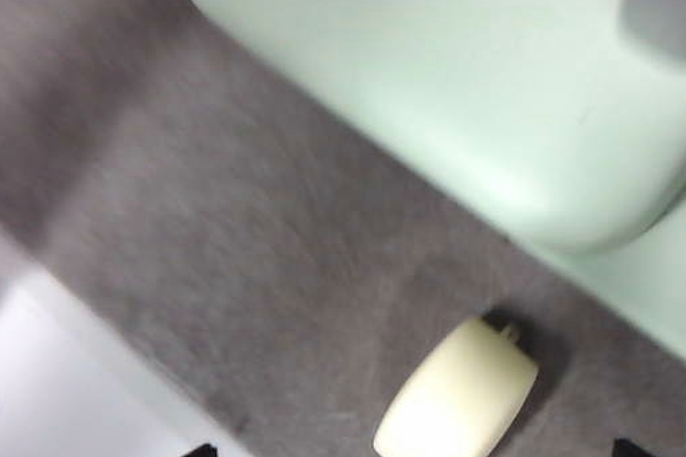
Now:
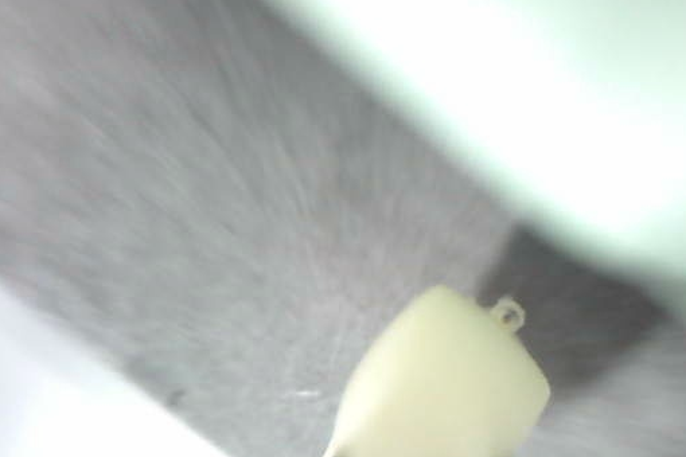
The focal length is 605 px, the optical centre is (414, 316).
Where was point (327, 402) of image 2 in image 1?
[360, 422]
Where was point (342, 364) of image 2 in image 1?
[373, 390]
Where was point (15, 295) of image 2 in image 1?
[131, 347]
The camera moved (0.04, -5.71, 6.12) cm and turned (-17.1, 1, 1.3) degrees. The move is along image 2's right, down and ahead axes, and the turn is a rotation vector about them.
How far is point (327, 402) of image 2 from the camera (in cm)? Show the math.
Same point in image 1: (360, 422)
Lens distortion: small
Corrected for the turn = (360, 422) rotated by (17.1, -1, -1.3) degrees = (350, 241)
Disparity in y = 241 - 402 = -161 px
Pixels from centre = 241 - 316 = -75 px
Depth = (focal length · move down - pixels from centre · move ahead) / disparity = (605 · (-5.71) - (-75) · 6.12) / (-161) = (-3454.55 - (-459)) / (-161) = -2995.55 / (-161) = 18.6 cm
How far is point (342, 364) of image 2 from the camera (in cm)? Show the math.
Same point in image 1: (373, 390)
Lens distortion: small
Corrected for the turn = (373, 390) rotated by (17.1, -1, -1.3) degrees = (362, 209)
Disparity in y = 209 - 364 = -155 px
Pixels from centre = 209 - 316 = -107 px
Depth = (focal length · move down - pixels from centre · move ahead) / disparity = (605 · (-5.71) - (-107) · 6.12) / (-155) = (-3454.55 - (-654.84)) / (-155) = -2799.71 / (-155) = 18.1 cm
